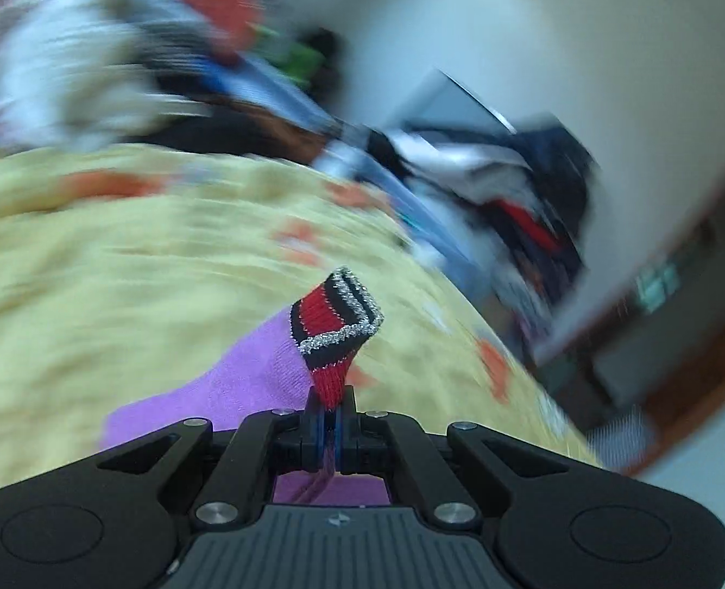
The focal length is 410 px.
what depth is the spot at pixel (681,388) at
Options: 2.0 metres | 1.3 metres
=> 2.0 metres
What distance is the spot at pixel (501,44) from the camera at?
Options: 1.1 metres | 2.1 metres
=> 2.1 metres
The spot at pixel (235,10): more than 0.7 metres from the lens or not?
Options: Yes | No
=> Yes
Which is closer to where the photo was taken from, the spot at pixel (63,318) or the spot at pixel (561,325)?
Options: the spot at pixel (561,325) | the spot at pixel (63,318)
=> the spot at pixel (63,318)
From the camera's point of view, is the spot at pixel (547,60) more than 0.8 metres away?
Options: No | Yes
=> Yes
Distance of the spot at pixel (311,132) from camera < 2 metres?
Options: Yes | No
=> Yes
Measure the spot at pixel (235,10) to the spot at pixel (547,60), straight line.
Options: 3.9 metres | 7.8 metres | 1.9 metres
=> 1.9 metres
